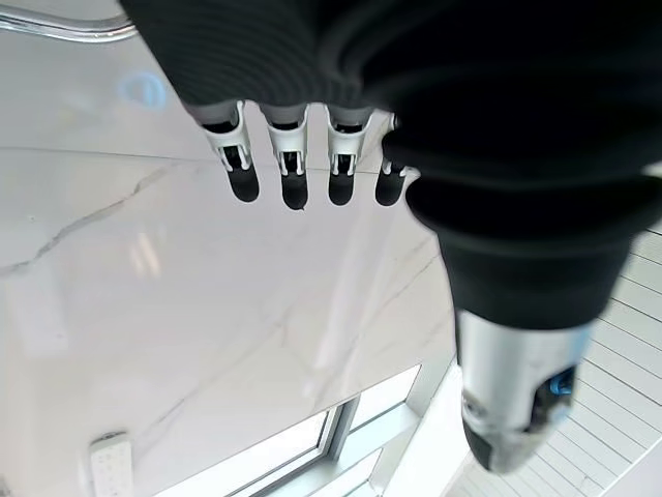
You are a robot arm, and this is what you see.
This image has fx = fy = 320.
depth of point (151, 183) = 44.2 cm.
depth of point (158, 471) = 73.1 cm.
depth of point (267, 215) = 57.1 cm.
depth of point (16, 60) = 31.6 cm.
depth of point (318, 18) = 5.4 cm.
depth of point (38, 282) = 42.1 cm.
